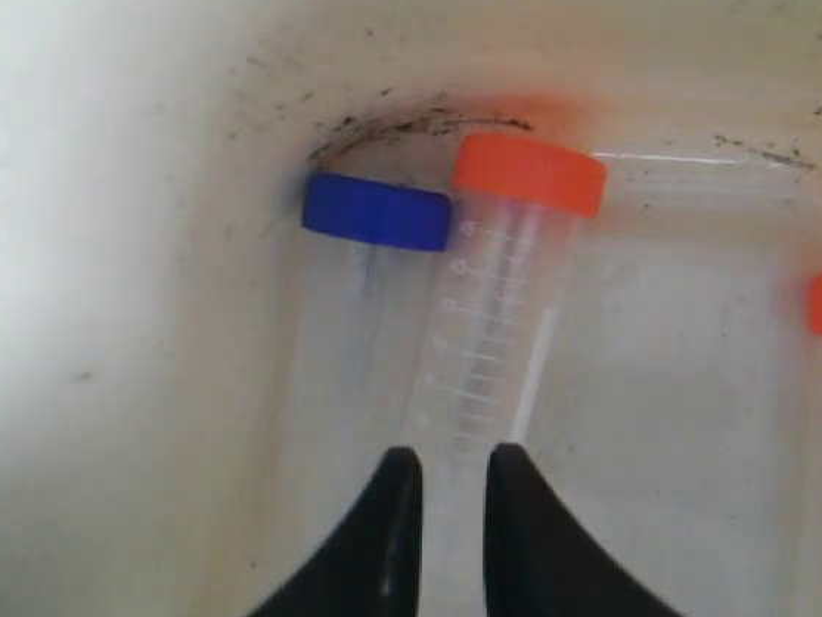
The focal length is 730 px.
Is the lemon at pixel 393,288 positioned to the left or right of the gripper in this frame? not in this picture
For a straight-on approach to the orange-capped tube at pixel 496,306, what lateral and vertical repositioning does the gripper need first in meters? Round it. 0.01 meters to the right, then 0.01 meters up
